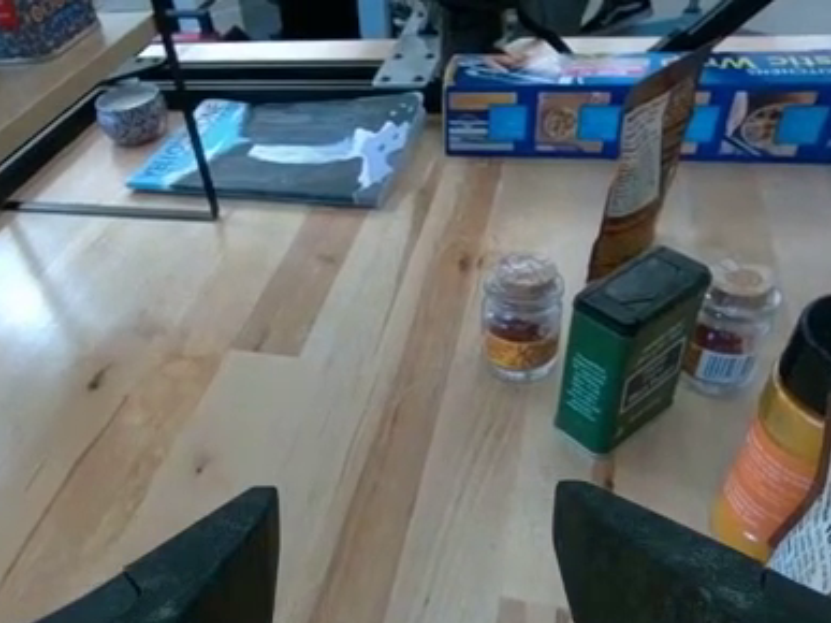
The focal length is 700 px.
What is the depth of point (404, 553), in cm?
30.6
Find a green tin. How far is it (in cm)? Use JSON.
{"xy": [634, 312], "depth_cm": 28.1}
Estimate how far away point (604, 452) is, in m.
0.33
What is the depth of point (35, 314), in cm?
46.6
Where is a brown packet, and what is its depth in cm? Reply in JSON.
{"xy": [825, 555], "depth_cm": 19.4}
